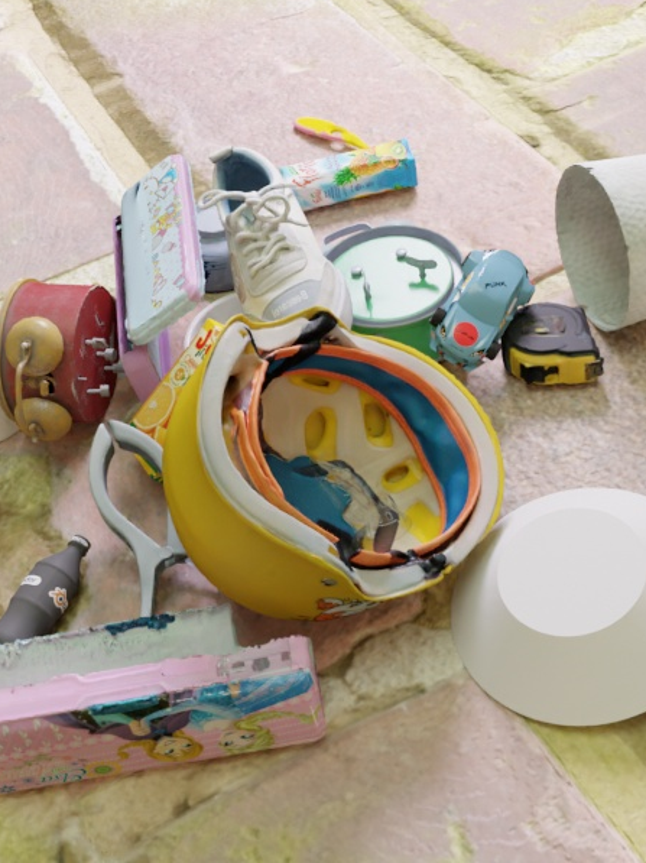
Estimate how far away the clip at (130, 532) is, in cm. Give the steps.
Opposite edges: (106, 420), (151, 615)
Physical span ≈ 14.3 cm
Span in pixels = √((151 − 106)² + (615 − 420)²) = 200 px
Focal length ≈ 1330 px
Depth = focal length × physical span / span in pixels = 1330 × 14.3 / 200 = 95.1 cm
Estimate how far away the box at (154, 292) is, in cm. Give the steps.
Opposite edges: (180, 155), (141, 398)
Physical span ≈ 20.3 cm
Span in pixels = √((180 − 141)² + (398 − 155)²) = 246 px
Depth = focal length × physical span / span in pixels = 1330 × 20.3 / 246 = 109.8 cm
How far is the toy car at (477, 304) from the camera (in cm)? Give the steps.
Opposite edges: (512, 253), (450, 367)
Physical span ≈ 9.9 cm
Span in pixels = √((512 − 450)² + (367 − 253)²) = 130 px
Depth = focal length × physical span / span in pixels = 1330 × 9.9 / 130 = 101.3 cm
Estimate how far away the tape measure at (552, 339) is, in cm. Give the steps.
Opposite edges: (501, 351), (600, 352)
Physical span ≈ 7.7 cm
Span in pixels = √((600 − 501)² + (352 − 351)²) = 99 px
Depth = focal length × physical span / span in pixels = 1330 × 7.7 / 99 = 103.4 cm
